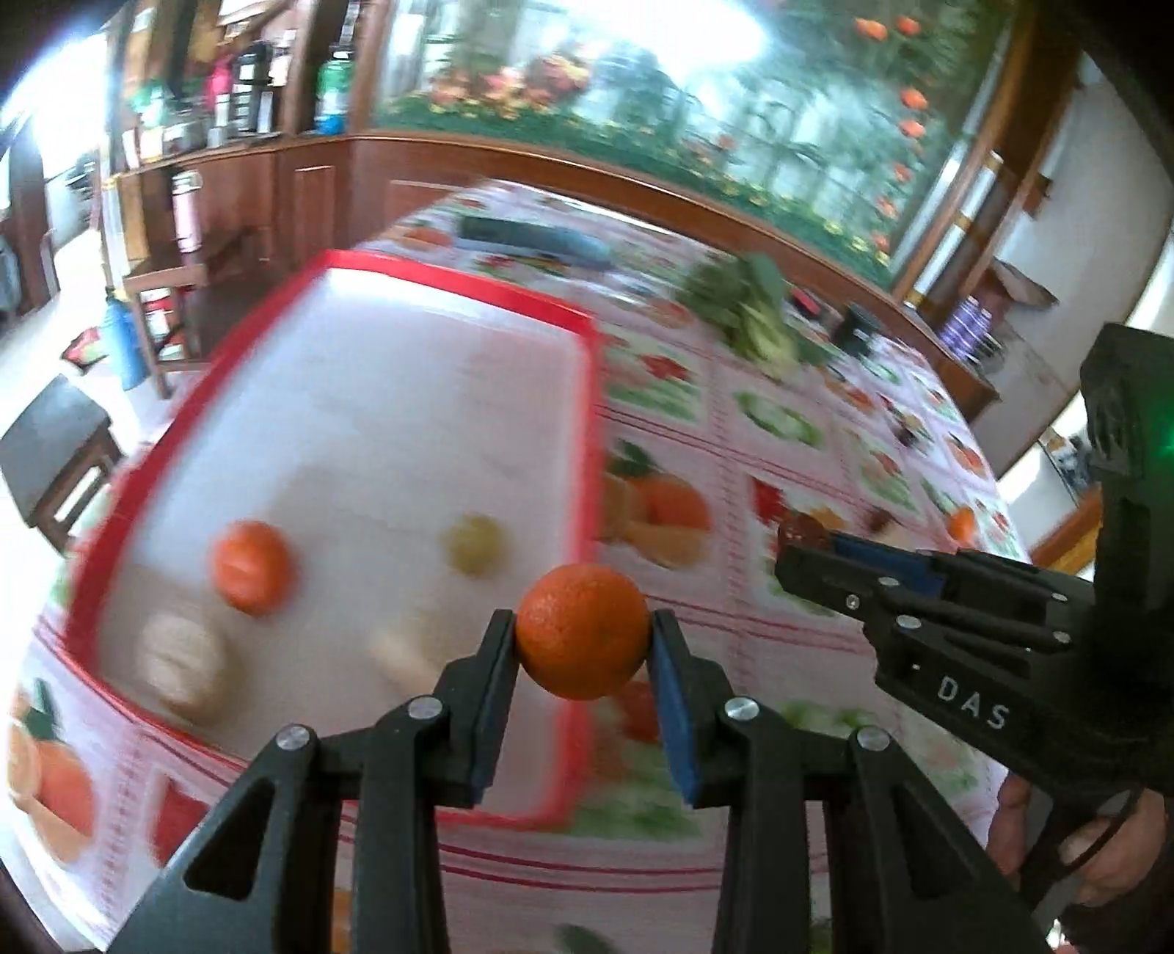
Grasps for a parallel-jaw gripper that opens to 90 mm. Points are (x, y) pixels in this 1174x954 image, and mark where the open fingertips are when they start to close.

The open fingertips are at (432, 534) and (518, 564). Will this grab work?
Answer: Yes

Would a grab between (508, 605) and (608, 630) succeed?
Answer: No

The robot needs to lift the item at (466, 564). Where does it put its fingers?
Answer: [[425, 539], [522, 563]]

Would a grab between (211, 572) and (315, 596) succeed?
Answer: Yes

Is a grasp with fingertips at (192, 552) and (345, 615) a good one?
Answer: Yes

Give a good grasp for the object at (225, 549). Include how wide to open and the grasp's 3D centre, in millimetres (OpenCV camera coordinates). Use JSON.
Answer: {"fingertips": [[199, 547], [339, 613]], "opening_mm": 72, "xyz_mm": [-122, 28, 140]}

